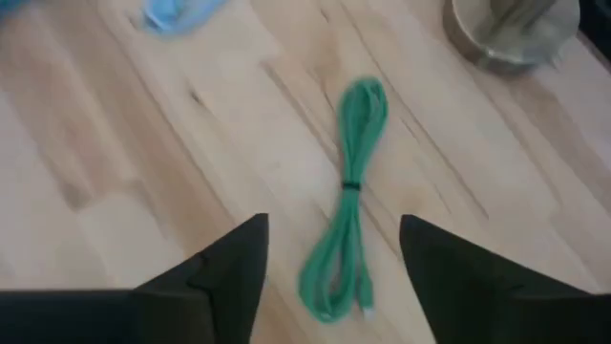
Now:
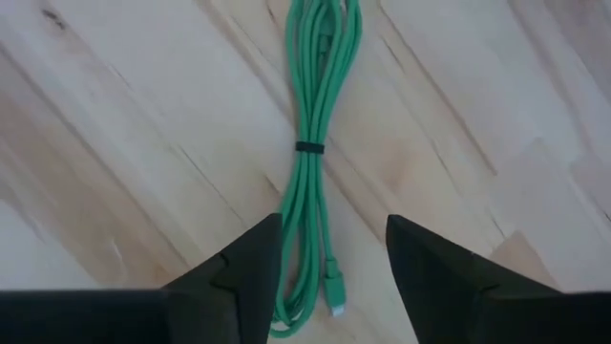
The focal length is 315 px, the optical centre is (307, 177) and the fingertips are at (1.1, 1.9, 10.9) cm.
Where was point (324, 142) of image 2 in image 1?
[361, 182]
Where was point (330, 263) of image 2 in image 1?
[363, 272]
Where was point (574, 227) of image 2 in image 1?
[555, 263]
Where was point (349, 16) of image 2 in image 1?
[380, 105]
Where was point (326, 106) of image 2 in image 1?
[364, 158]
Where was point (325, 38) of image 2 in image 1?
[363, 118]
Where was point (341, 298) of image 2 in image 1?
[370, 301]
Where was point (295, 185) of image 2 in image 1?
[340, 214]
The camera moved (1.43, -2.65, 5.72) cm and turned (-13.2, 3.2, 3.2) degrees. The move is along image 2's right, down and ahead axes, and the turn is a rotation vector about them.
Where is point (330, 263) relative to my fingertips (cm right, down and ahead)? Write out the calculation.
In image 1: (363, 272)
Lens distortion: small
With the camera's turn undone = (363, 272) rotated by (13.2, -3.2, -3.2) degrees = (346, 194)
Parallax in y = 194 - 263 = -69 px
Pixels from centre = 194 - 177 = 17 px
Depth = (focal length · move down - pixels from centre · move ahead) / parallax = (315 · (-2.65) - 17 · 5.72) / (-69) = (-834.75 - 97.24) / (-69) = -931.99 / (-69) = 13.5 cm
Right of the camera = (x - centre x) · depth / focal length = (330 - 307) · 13.5 / 315 = 1.0 cm
Down from the camera = (y - centre y) · depth / focal length = (263 - 177) · 13.5 / 315 = 3.7 cm
From the fingertips = (right, down, depth) - fingertips = (1.0, 3.7, 13.5) - (1.1, 1.9, 10.9) = (-0.1, 1.8, 2.6) cm
Between the fingers? no
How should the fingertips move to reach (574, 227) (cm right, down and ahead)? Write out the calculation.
In image 1: (555, 263)
Lens distortion: small
With the camera's turn undone = (555, 263) rotated by (13.2, -3.2, -3.2) degrees = (523, 174)
Parallax in y = 174 - 227 = -53 px
Pixels from centre = 174 - 177 = -3 px
Depth = (focal length · move down - pixels from centre · move ahead) / parallax = (315 · (-2.65) - (-3) · 5.72) / (-53) = (-834.75 - (-17.16)) / (-53) = -817.59 / (-53) = 15.4 cm
Right of the camera = (x - centre x) · depth / focal length = (574 - 307) · 15.4 / 315 = 13.1 cm
Down from the camera = (y - centre y) · depth / focal length = (227 - 177) · 15.4 / 315 = 2.4 cm
From the fingertips = (right, down, depth) - fingertips = (13.1, 2.4, 15.4) - (1.1, 1.9, 10.9) = (12.0, 0.5, 4.5) cm
Between the fingers? no
